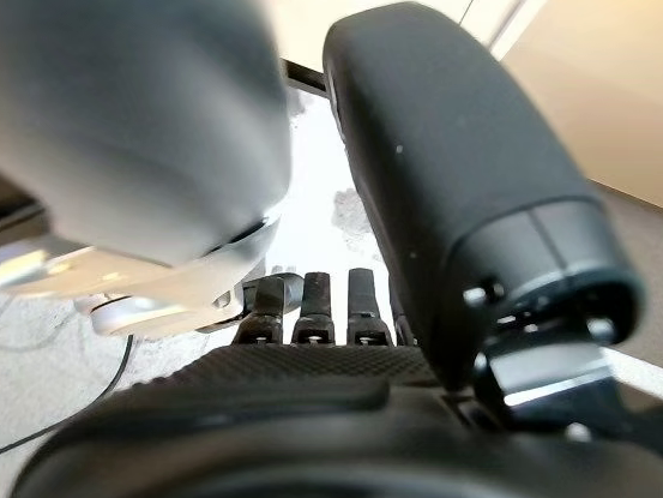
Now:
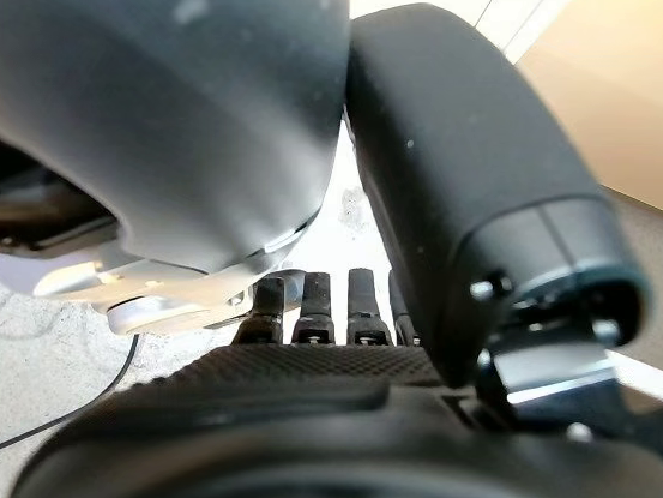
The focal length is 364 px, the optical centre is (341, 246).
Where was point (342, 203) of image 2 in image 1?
[334, 205]
